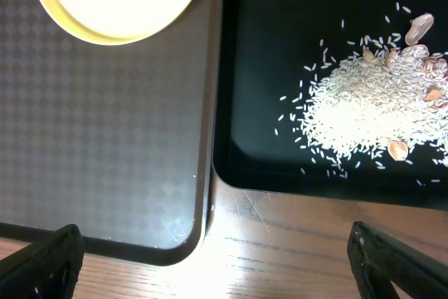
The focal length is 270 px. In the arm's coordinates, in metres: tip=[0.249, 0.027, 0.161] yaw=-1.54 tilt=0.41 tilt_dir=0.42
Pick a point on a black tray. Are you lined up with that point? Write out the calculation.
Black tray: pixel (280, 158)
Going straight down, the gripper lands at: (239, 176)
Offset right in the image ≈ 0.039 m
Offset up in the image ≈ 0.017 m
Image right, in the arm's axes = (cos(yaw), sin(yaw)) = (cos(-1.54), sin(-1.54)) = (0.031, -1.000)
Image up, in the arm's axes = (-sin(yaw), cos(yaw)) = (1.000, 0.031)
Move = offset right × image right + offset up × image up = 0.039 × (0.031, -1.000) + 0.017 × (1.000, 0.031) = (0.018, -0.038) m
Target = tip + move = (0.249, 0.027) + (0.018, -0.038) = (0.267, -0.011) m
Length of the move = √(0.018² + (-0.038)²) = 0.042 m
Lined up (within 0.02 m)? 0.042 ≥ 0.02, so no
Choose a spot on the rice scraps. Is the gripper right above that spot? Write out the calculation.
Rice scraps: pixel (370, 108)
Going straight down, the gripper lands at: (239, 176)
Offset right in the image ≈ 0.115 m
Offset up in the image ≈ 0.063 m
Image right, in the arm's axes = (cos(yaw), sin(yaw)) = (cos(-1.54), sin(-1.54)) = (0.031, -1.000)
Image up, in the arm's axes = (-sin(yaw), cos(yaw)) = (1.000, 0.031)
Move = offset right × image right + offset up × image up = 0.115 × (0.031, -1.000) + 0.063 × (1.000, 0.031) = (0.067, -0.113) m
Target = tip + move = (0.249, 0.027) + (0.067, -0.113) = (0.316, -0.086) m
Length of the move = √(0.067² + (-0.113)²) = 0.131 m
Lined up (within 0.02 m)? 0.131 ≥ 0.02, so no
